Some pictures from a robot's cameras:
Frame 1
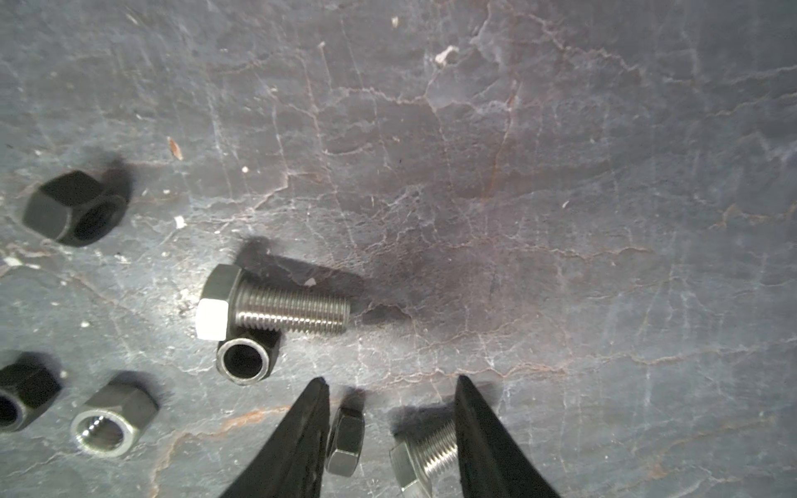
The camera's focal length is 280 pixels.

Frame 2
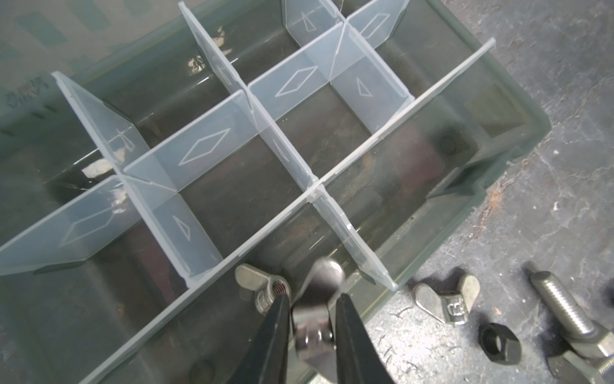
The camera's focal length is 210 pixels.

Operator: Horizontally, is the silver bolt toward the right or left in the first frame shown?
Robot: left
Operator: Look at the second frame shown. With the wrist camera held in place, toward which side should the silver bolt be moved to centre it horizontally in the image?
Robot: left
